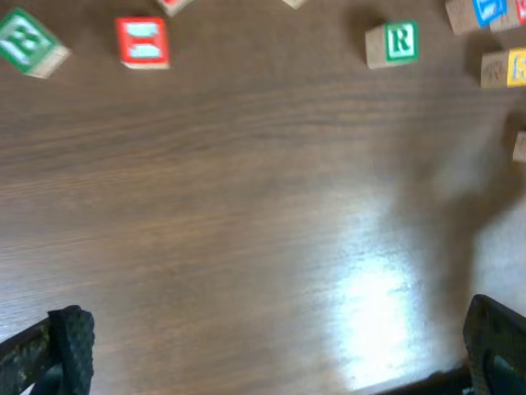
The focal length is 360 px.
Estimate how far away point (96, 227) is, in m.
0.295
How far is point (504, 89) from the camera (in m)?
0.360
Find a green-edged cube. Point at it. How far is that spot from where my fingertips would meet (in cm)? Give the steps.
Where the fingertips would meet: pixel (264, 324), depth ≈ 9.5 cm
Green-edged cube: pixel (20, 38), depth ≈ 22.8 cm
Forward = object depth - fingertip depth = 22.8 - 9.5 = 13.3 cm
Right of the fingertips ≈ -15.9 cm
Down from the fingertips ≈ -13.7 cm
Total distance = √(forward² + right² + down²) = √(13.3² + (-15.9)² + (-13.7)²) = 24.8 cm
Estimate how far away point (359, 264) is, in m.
0.366
